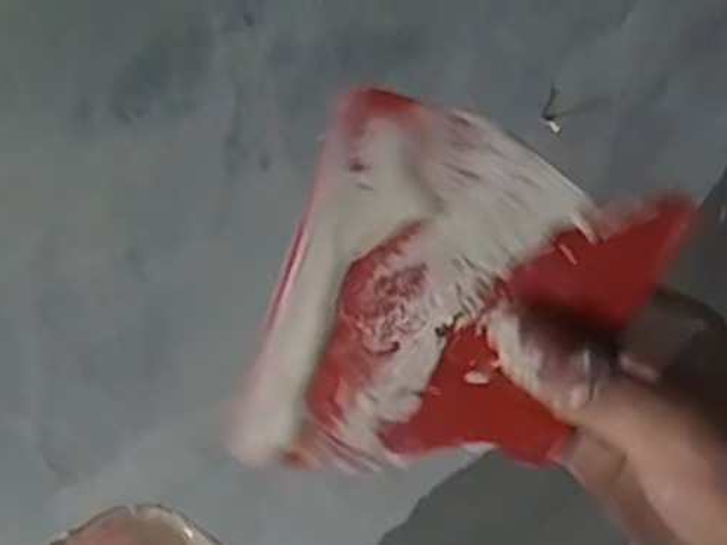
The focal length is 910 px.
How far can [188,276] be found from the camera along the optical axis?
1.733 ft

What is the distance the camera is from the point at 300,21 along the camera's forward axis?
485 mm

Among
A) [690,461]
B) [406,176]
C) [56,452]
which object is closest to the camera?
[406,176]

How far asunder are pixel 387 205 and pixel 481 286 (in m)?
0.04

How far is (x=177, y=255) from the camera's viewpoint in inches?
20.33

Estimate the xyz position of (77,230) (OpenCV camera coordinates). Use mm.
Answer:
(-147, -22, 468)

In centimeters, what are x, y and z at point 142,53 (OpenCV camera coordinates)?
(-10.7, -10.6, 44.0)

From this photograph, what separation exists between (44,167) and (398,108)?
26.8 cm

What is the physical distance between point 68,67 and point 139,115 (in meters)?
0.05

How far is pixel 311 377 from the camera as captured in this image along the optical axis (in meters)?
0.27

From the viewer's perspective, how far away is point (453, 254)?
251mm

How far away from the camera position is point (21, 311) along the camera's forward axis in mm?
480

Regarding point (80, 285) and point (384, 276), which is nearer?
point (384, 276)

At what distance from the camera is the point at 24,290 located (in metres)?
0.47

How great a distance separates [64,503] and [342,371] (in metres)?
0.37

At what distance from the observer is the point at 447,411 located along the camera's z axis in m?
0.29

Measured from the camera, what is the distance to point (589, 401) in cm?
26.4

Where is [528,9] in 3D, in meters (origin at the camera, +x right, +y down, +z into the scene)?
(0.109, -0.173, 0.598)

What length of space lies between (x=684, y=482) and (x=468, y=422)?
0.07 metres

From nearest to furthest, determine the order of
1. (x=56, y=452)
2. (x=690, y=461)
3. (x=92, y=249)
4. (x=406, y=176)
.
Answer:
(x=406, y=176) < (x=690, y=461) < (x=92, y=249) < (x=56, y=452)

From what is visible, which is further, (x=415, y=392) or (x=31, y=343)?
(x=31, y=343)

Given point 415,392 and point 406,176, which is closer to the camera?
point 406,176

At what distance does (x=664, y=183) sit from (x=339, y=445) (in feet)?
2.20
